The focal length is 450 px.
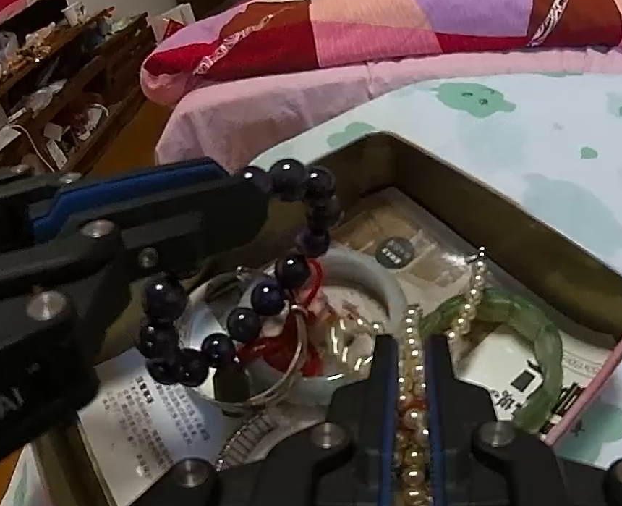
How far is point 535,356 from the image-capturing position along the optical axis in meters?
0.15

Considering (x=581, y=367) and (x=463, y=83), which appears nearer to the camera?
(x=581, y=367)

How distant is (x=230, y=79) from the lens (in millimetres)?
774

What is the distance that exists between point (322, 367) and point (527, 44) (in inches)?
27.92

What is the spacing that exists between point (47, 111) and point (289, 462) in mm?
1832

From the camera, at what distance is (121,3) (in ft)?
7.45

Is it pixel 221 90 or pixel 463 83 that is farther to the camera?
pixel 221 90

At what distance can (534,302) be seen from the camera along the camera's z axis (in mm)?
171

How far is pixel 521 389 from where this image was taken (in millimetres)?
149

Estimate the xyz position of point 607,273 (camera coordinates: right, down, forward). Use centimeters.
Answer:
(10.1, 0.8, 12.8)

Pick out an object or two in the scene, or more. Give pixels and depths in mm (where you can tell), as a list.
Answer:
- open metal tin (562, 249): 144 mm
- pearl necklace (411, 437)
- white bangle (360, 270)
- green jade bangle (526, 329)

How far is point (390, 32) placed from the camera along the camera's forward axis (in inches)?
26.43

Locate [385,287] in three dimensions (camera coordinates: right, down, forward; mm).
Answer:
(31, 14, 182)

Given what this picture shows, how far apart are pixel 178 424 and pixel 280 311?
68 mm

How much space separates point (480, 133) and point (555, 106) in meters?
0.07

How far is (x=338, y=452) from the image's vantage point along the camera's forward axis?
7.8 cm

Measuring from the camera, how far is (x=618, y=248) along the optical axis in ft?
0.59

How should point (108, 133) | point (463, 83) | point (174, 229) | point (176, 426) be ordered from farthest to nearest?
point (108, 133) > point (463, 83) > point (176, 426) > point (174, 229)
